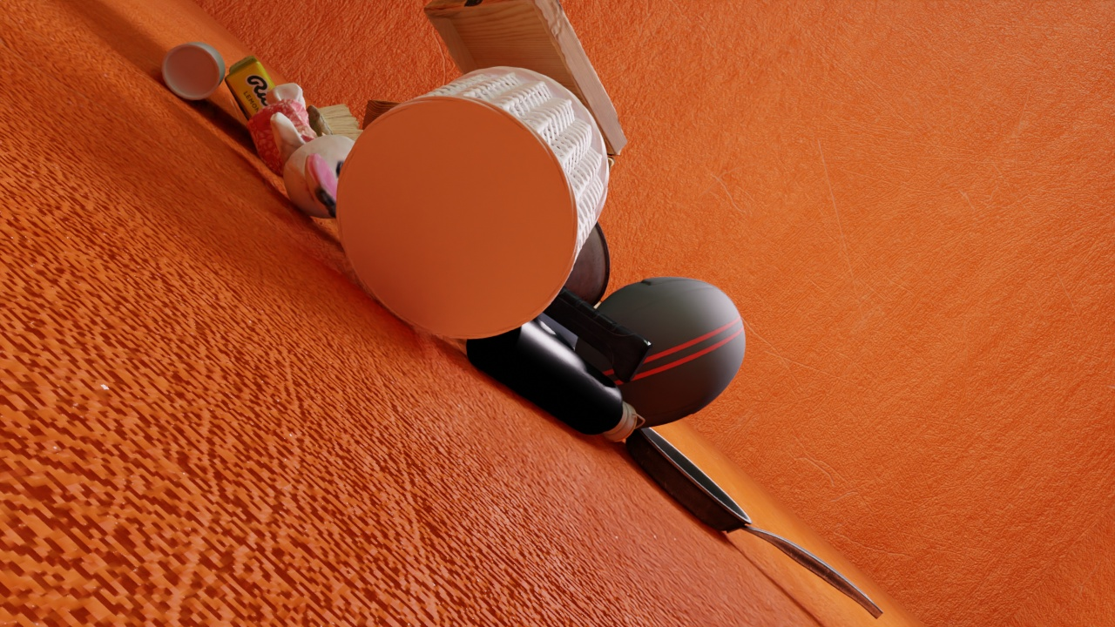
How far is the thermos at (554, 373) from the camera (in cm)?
76.2
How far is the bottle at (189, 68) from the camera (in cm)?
85.2
